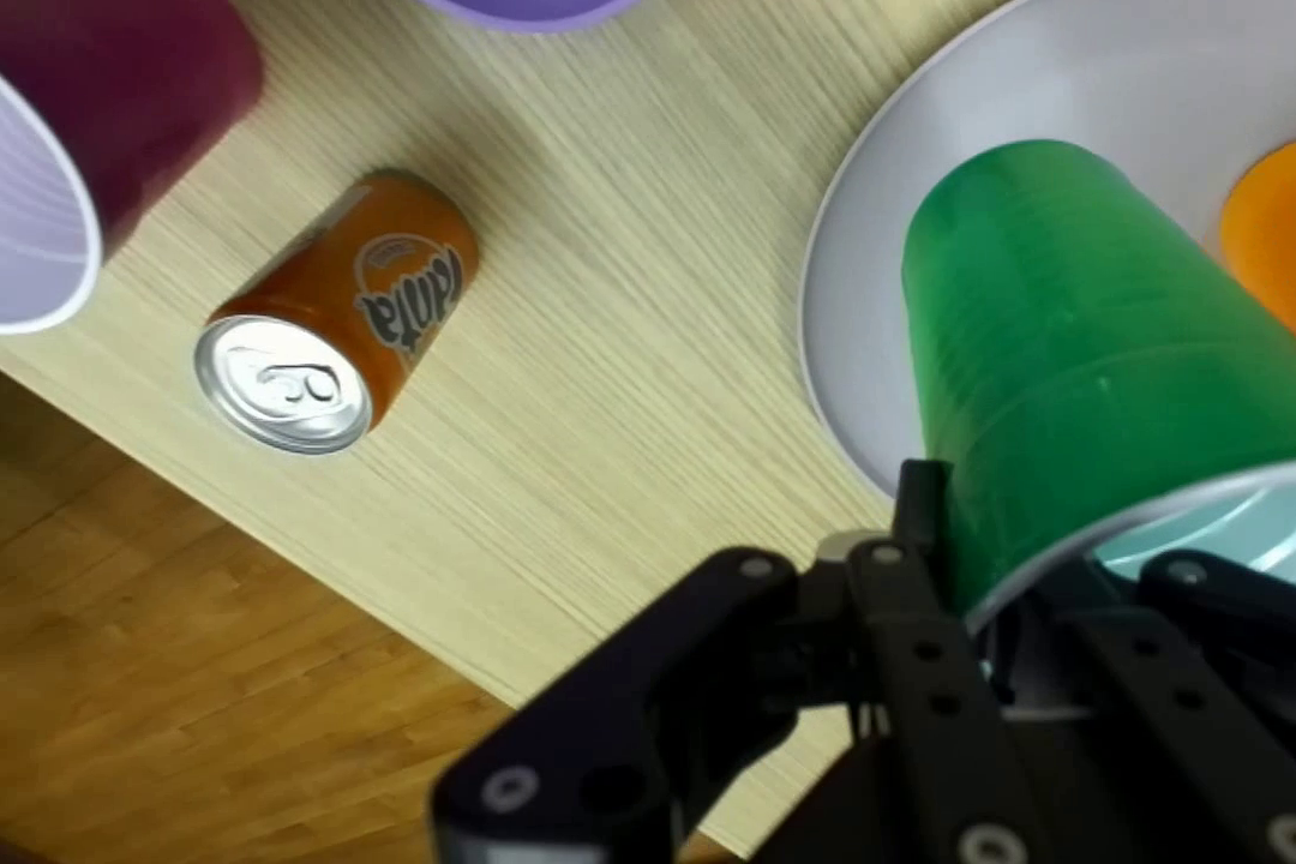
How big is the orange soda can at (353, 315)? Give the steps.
Actual size ≈ 11.2 cm
Edge pixels: (234, 423), (463, 216)
Size in pixels = √((463 - 234)² + (423 - 216)²) = 309 px
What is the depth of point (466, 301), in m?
0.369
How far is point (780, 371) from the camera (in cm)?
38.1
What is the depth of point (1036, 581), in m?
0.120
